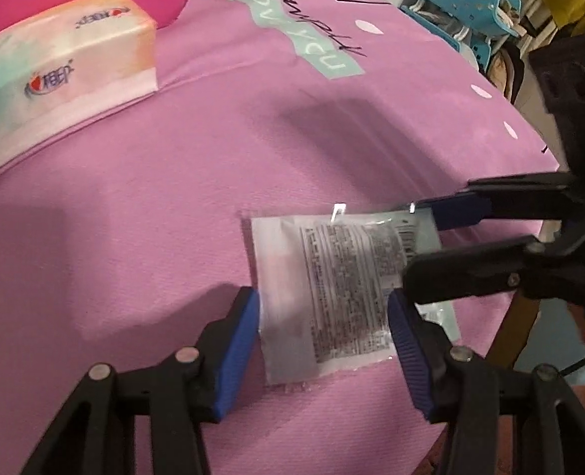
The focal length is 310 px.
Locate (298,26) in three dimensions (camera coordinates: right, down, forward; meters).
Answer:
(0.001, -0.200, 0.244)

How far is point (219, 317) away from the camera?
0.396ft

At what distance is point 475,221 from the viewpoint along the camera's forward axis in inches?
5.95

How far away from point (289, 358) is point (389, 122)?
0.18 metres

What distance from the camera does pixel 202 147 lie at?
6.15 inches

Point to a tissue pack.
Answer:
(53,74)

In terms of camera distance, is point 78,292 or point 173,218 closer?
point 78,292

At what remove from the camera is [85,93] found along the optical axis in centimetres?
12.3

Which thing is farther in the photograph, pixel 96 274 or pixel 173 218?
pixel 173 218

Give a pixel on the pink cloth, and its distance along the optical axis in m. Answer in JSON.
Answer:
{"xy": [144, 215], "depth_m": 0.131}

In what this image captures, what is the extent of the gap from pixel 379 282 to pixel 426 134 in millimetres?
146

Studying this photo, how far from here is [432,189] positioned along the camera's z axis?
7.46 inches

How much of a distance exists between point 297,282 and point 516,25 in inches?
38.75

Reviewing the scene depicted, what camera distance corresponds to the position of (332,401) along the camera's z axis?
0.12 metres

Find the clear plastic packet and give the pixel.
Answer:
(334, 290)

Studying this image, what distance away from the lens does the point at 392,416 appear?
117mm

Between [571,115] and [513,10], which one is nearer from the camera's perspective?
[571,115]

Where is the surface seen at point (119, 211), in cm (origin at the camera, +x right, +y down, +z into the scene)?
(-8.1, -1.1, 12.8)

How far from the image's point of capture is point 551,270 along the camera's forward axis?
75 millimetres

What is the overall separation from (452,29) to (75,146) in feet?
2.86
